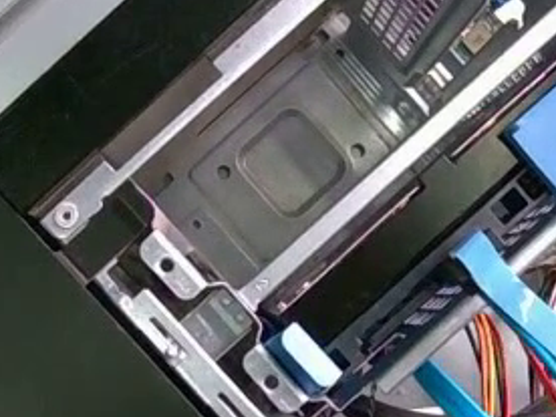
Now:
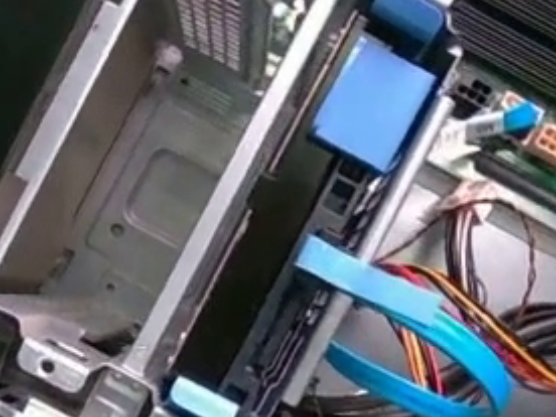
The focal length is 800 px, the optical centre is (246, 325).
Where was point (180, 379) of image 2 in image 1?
[294, 325]
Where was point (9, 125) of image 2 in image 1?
[228, 12]
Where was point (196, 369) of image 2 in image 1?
[309, 322]
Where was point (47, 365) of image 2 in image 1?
[166, 264]
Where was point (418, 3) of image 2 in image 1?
out of view
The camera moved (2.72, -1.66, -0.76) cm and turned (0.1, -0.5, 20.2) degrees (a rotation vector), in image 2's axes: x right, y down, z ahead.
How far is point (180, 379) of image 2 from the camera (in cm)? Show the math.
Same point in image 1: (294, 325)
Lens distortion: small
Corrected for the turn = (294, 325) rotated by (-0.1, 0.5, -20.2) degrees = (298, 309)
Shift in x = 298 - 180 = 118 px
Pixels from centre = 298 - 246 = 52 px
Depth = (focal length * move right - pixels from centre * move ahead) / shift = (800 * 2.72 - 52 * (-0.76)) / 118 = (2176 - (-39.52)) / 118 = 2215.52 / 118 = 18.8 cm
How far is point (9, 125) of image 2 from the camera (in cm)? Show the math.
Same point in image 1: (228, 12)
Lens distortion: small
Corrected for the turn = (228, 12) rotated by (-0.1, 0.5, -20.2) degrees = (128, 38)
Shift in x = 128 - 9 = 119 px
Pixels from centre = 128 - 246 = -118 px
Depth = (focal length * move right - pixels from centre * move ahead) / shift = (800 * 2.72 - (-118) * (-0.76)) / 119 = (2176 - 89.68) / 119 = 2086.32 / 119 = 17.5 cm
